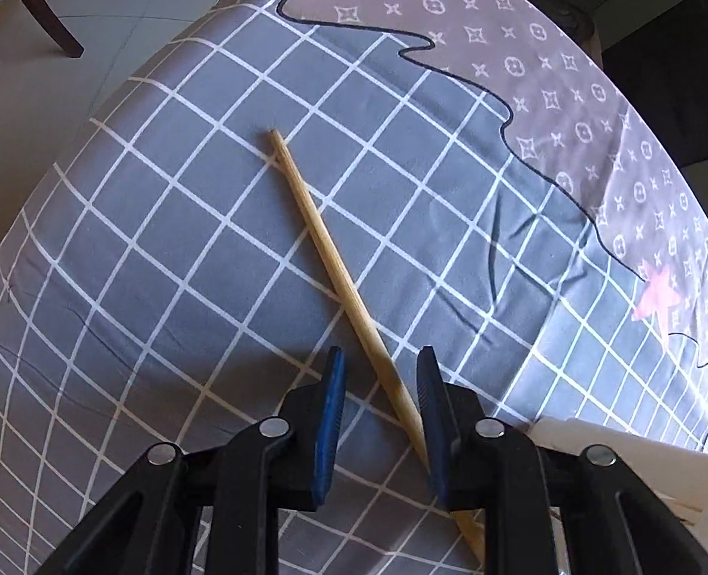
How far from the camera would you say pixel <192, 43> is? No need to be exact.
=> Approx. 12 centimetres
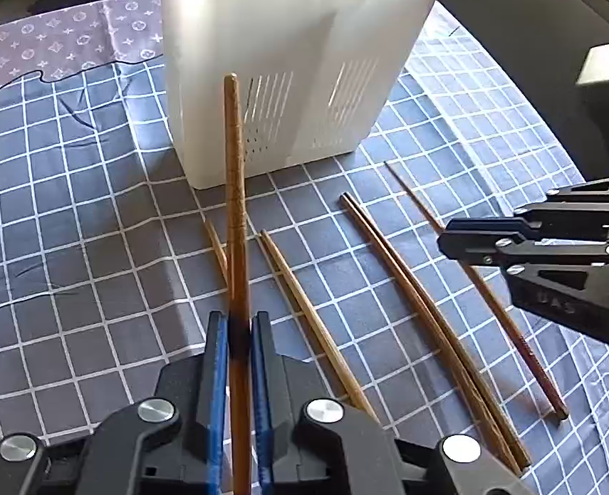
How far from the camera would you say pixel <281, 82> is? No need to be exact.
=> Approx. 21 centimetres
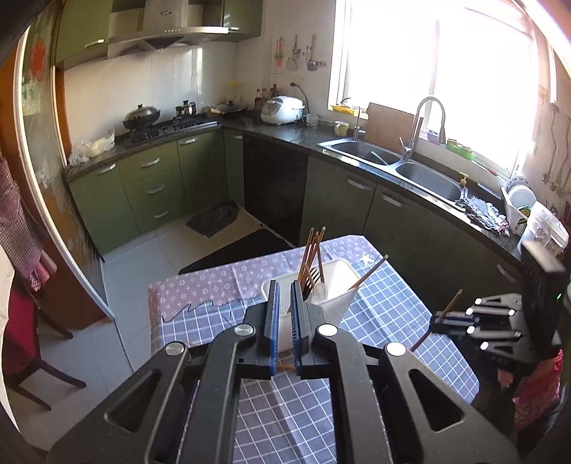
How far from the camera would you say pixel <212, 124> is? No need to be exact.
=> Approx. 152 centimetres
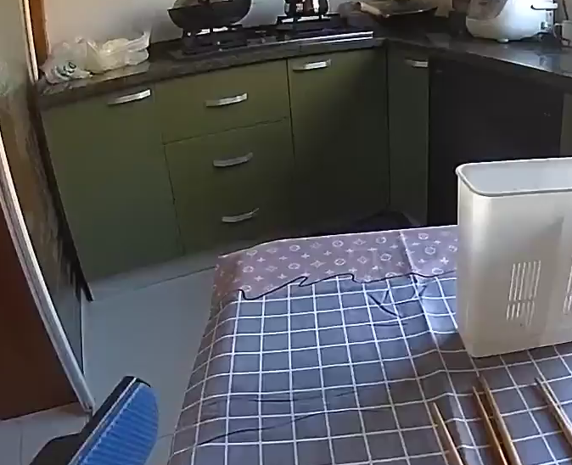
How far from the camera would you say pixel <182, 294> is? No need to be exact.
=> Approx. 188 centimetres
